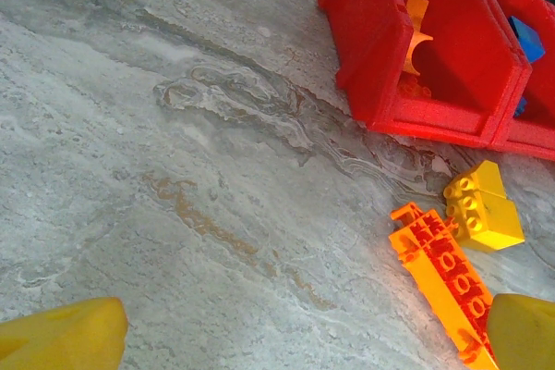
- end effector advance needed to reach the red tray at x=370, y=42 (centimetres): 19.5
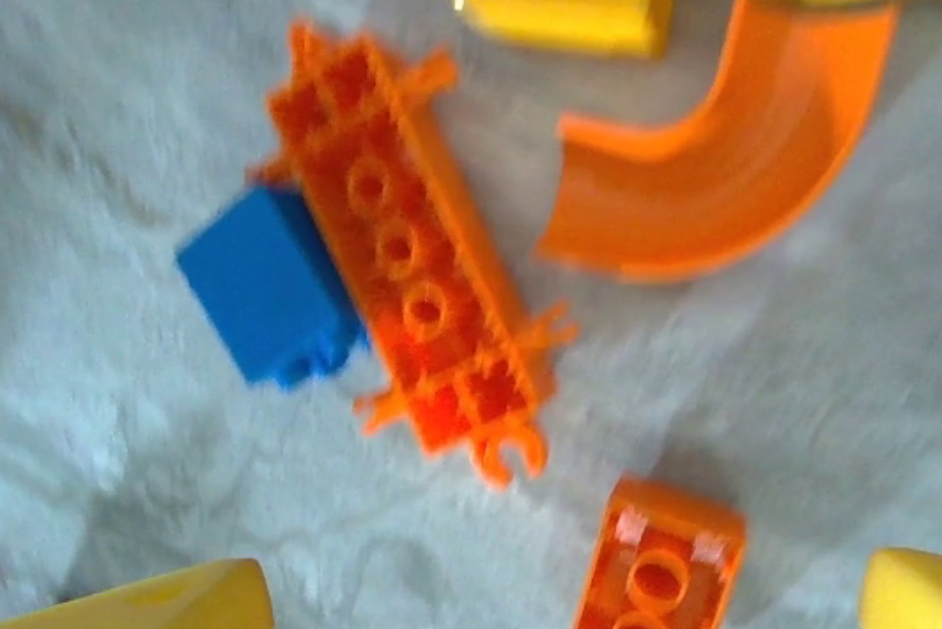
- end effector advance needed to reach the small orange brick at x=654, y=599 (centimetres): 4.5
